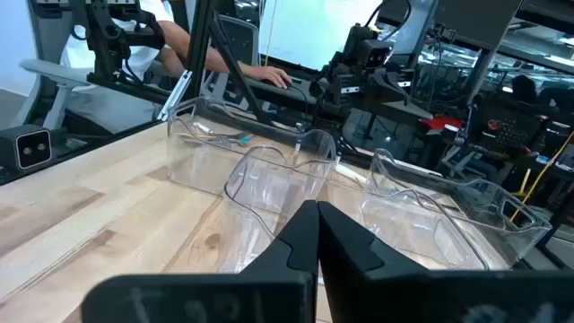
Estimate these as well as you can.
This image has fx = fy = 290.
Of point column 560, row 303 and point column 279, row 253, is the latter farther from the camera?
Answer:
Yep
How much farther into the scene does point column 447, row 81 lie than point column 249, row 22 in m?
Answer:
1.26 metres
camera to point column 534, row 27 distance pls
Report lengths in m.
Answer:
3.31 metres
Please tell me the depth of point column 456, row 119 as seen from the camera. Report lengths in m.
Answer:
2.52 metres
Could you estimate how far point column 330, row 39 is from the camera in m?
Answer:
3.00 metres
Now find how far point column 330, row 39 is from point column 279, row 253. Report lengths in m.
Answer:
3.23 metres
